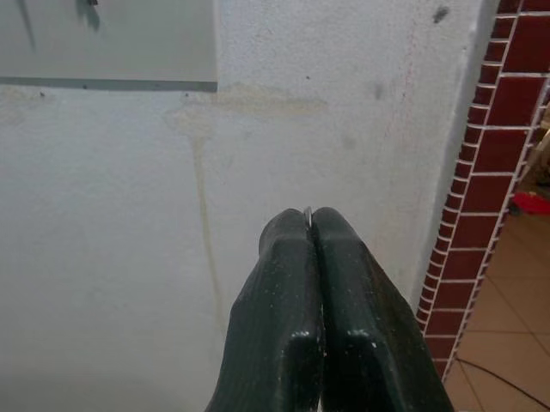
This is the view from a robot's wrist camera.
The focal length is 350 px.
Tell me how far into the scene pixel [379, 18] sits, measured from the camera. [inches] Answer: 13.2 in.
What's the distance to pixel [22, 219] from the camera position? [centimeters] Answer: 47.4 cm.
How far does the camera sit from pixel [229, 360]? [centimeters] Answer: 5.7 cm.
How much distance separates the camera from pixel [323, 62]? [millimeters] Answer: 356 mm.
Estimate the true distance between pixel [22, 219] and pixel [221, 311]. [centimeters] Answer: 30.6 cm.
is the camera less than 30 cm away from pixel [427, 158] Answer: No.
